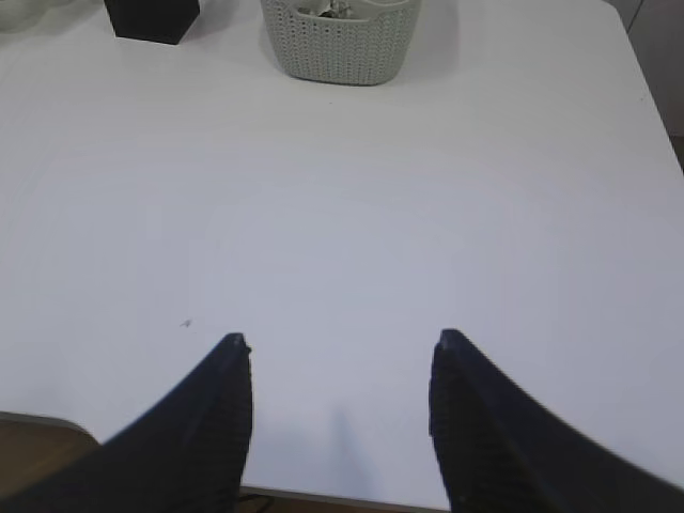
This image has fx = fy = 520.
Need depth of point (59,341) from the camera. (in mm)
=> It's roughly 355 mm from the lens.
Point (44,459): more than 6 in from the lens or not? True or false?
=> true
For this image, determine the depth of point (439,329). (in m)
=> 0.363 m.
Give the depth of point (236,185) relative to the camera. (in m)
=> Point (236,185) sits about 0.443 m away.
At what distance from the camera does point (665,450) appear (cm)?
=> Somewhere near 31.5 cm.
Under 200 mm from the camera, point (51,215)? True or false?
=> false
